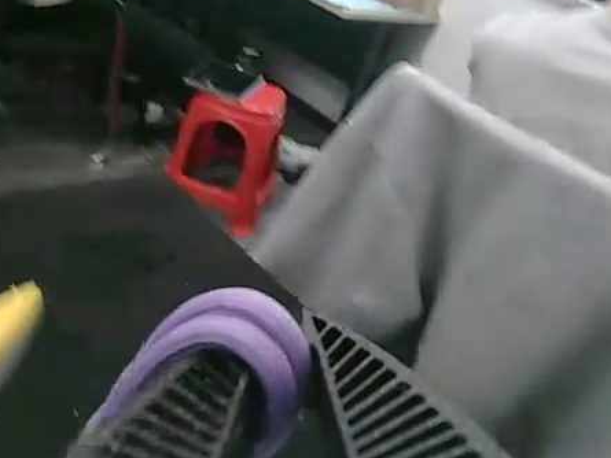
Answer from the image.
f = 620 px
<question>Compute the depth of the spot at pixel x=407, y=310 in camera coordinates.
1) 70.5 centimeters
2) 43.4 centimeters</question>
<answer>1)</answer>
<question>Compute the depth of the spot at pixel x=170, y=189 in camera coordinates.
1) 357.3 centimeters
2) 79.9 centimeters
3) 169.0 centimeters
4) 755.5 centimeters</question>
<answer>2)</answer>
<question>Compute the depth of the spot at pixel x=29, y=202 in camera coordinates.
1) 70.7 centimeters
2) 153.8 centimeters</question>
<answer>1)</answer>
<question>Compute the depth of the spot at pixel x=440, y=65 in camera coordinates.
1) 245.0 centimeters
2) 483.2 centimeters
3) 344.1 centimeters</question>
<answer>1)</answer>
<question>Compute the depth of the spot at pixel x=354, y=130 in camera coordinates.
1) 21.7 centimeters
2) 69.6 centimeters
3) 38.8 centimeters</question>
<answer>2)</answer>
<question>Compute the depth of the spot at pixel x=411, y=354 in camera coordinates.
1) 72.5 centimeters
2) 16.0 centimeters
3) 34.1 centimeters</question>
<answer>1)</answer>
